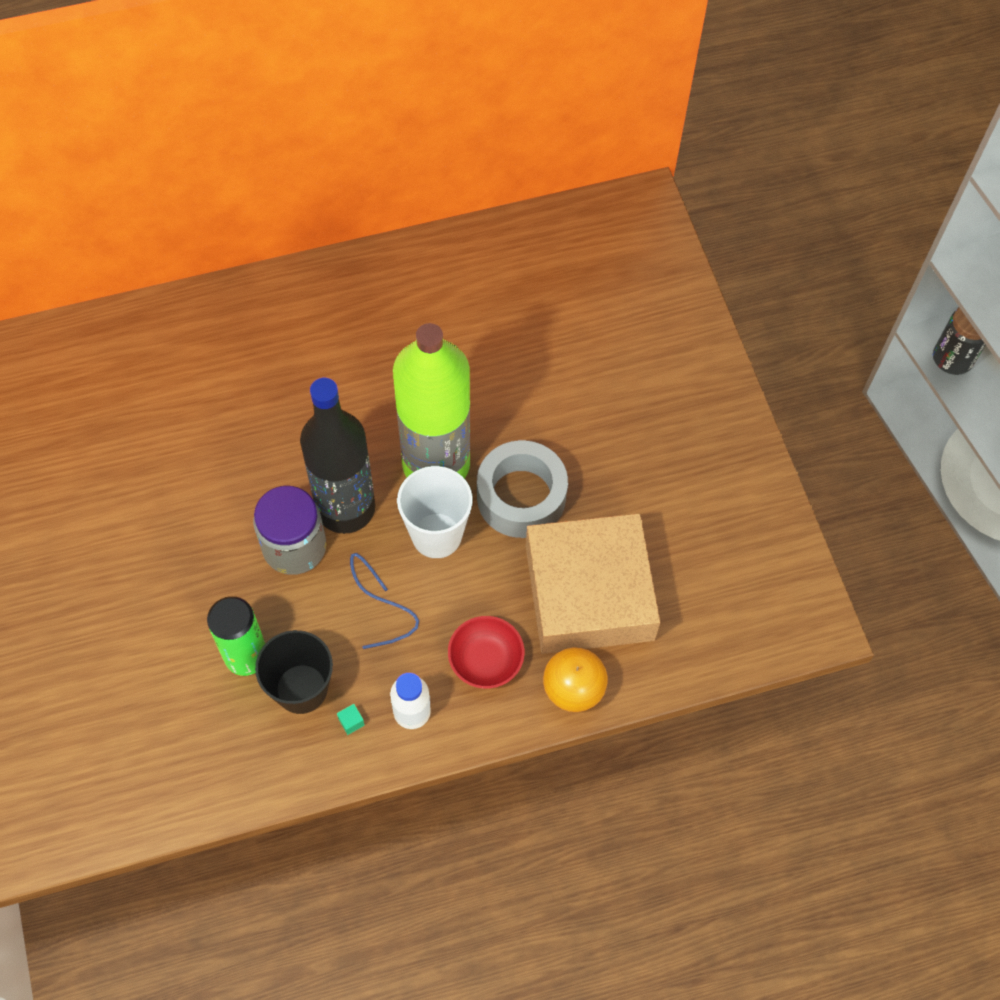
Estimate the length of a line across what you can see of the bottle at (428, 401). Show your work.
Physical size ≈ 8.5 cm
Edges: (396, 401), (469, 401)
Apparent size = 469 - 396 = 73 px
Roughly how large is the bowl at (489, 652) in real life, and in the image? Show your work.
Physical size ≈ 9.1 cm
Edges: (448, 652), (523, 652)
Apparent size = 523 - 448 = 75 px
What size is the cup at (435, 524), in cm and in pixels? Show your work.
Physical size ≈ 11.4 cm
Edges: (435, 467), (435, 557)
Apparent size = 557 - 467 = 90 px
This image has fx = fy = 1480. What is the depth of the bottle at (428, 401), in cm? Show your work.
Depth = focal length * physical size / apparent size = 1480 * 8.5 / 73 = 172.3 cm
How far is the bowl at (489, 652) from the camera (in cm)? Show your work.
Depth = focal length * physical size / apparent size = 1480 * 9.1 / 75 = 179.6 cm
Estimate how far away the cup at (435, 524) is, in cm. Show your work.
Depth = focal length * physical size / apparent size = 1480 * 11.4 / 90 = 187.5 cm
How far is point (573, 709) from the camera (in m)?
1.742
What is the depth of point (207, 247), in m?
1.990
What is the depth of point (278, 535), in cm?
176.1
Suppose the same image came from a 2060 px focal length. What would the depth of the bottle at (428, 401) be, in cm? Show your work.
Depth = focal length * physical size / apparent size = 2060 * 8.5 / 73 = 239.9 cm
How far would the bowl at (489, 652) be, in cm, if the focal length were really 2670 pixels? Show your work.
Depth = focal length * physical size / apparent size = 2670 * 9.1 / 75 = 324.0 cm
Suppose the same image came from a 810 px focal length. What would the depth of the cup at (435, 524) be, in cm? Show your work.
Depth = focal length * physical size / apparent size = 810 * 11.4 / 90 = 102.6 cm
